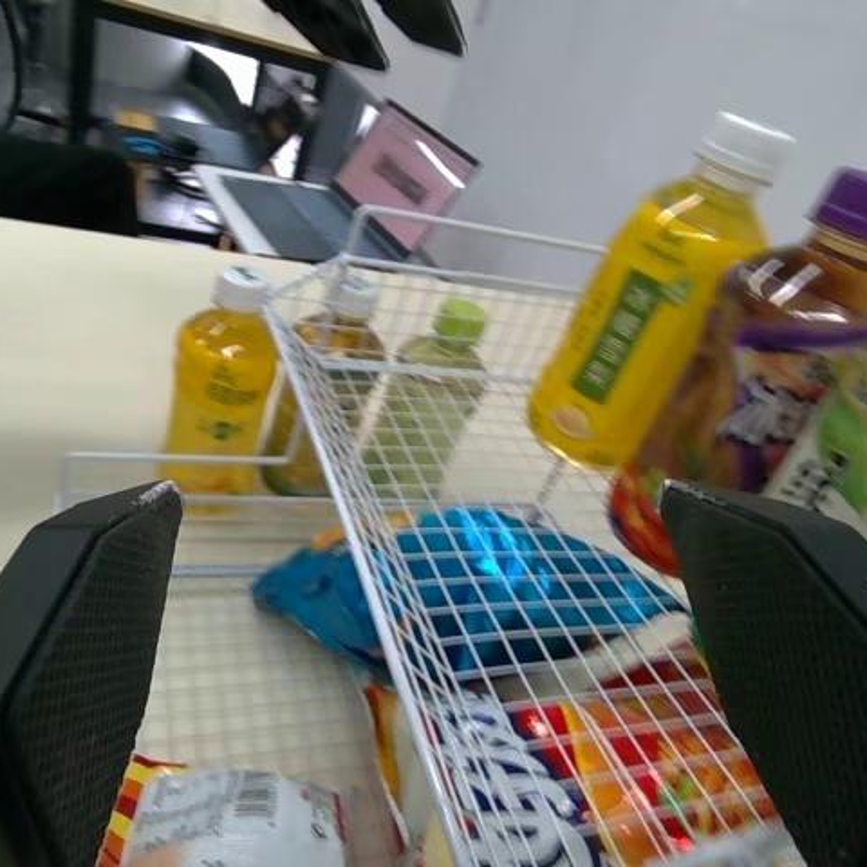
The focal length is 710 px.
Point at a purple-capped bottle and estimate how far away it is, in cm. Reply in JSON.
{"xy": [804, 302], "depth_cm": 21.7}
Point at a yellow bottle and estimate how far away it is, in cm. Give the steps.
Position in the image: (618, 362)
Endpoints: (558, 452), (763, 127)
Size in the image = sqrt((763 - 558)**2 + (452 - 127)**2) = 384 px
True size ~ 14.4 cm
Distance = focal length * true size / size in the image = 710 * 14.4 / 384 = 26.6 cm
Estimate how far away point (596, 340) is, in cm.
28.7
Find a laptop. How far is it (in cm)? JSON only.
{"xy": [407, 167], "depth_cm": 123.6}
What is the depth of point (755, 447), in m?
0.23
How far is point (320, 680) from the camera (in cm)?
35.2
